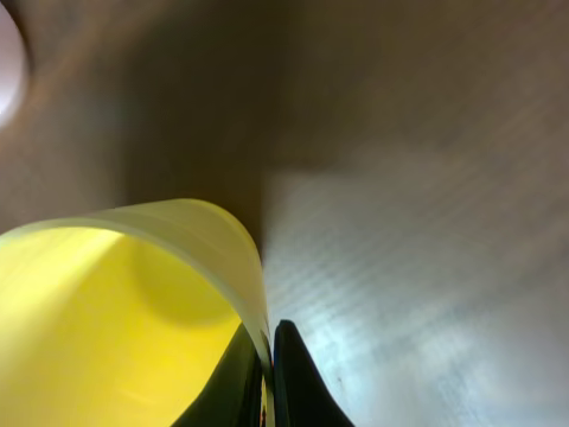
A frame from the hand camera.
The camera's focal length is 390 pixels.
- Is point (x=225, y=158) more in the foreground than point (x=229, y=369)?
- Nope
- Give the depth of point (x=247, y=133) relative to the camera. Report lengths in m. Answer in a sentence.
- The range from the camera to point (x=247, y=133) is 0.145 m.
- How far is point (x=215, y=189) to point (x=17, y=363), in m? Answer in a sentence.
- The distance from point (x=215, y=189) to point (x=17, y=363) is 0.085 m.
- Could you estimate how much farther point (x=215, y=189) is from the camera than point (x=17, y=363), in m? Answer in a sentence.
- Point (x=215, y=189) sits deeper in the scene than point (x=17, y=363), by 0.045 m.
- what is distance of point (x=544, y=273) to the camera
Report lengths in m. Answer in a sentence.
- From where the picture was taken, point (x=544, y=273) is about 0.148 m away.
- the depth at point (x=296, y=227), in m? Answer in a sentence.
- Point (x=296, y=227) appears at a camera distance of 0.152 m.
- Could you work out the distance between point (x=544, y=273) and point (x=225, y=158), in m? Answer in a sentence.
- The actual distance between point (x=544, y=273) and point (x=225, y=158) is close to 0.127 m.
- how far between point (x=247, y=133) and point (x=296, y=227)
Report lengths in m. Answer in a sentence.
- Between point (x=247, y=133) and point (x=296, y=227), the distance is 0.041 m.
